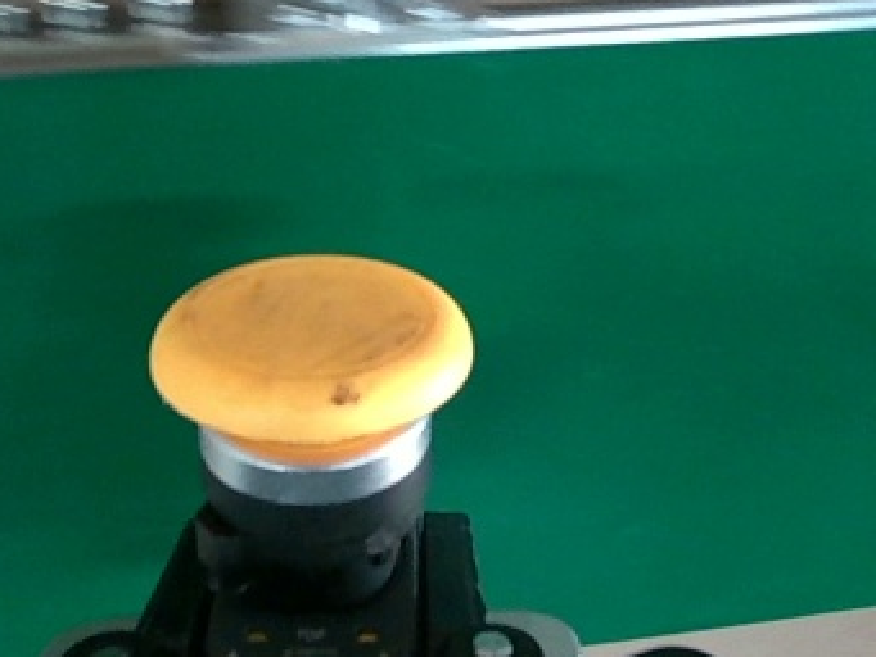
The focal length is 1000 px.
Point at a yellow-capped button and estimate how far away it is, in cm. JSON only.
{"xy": [306, 355], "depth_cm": 11.8}
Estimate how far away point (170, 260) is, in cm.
18.9
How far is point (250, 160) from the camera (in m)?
0.183
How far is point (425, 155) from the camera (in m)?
0.187
